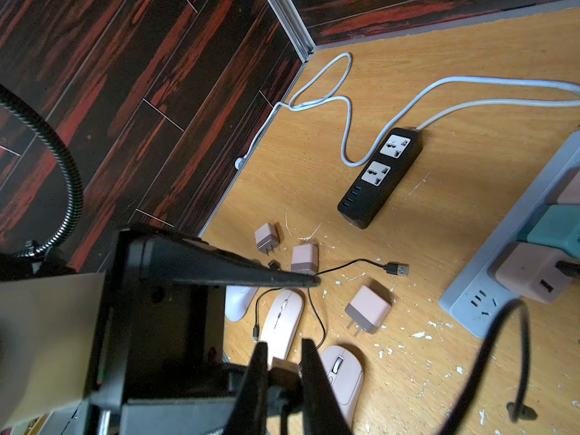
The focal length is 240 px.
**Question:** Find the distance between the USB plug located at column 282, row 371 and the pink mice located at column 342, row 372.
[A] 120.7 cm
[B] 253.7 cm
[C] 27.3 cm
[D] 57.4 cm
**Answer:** [C]

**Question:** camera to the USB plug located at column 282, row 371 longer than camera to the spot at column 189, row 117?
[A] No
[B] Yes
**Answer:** [A]

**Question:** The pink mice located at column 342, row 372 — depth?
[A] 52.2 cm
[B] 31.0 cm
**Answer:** [B]

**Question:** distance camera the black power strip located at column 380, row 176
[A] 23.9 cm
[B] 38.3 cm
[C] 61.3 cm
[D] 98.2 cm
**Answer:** [B]

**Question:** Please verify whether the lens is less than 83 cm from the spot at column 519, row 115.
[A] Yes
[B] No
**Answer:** [A]

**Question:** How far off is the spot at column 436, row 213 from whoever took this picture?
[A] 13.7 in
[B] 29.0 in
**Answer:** [A]

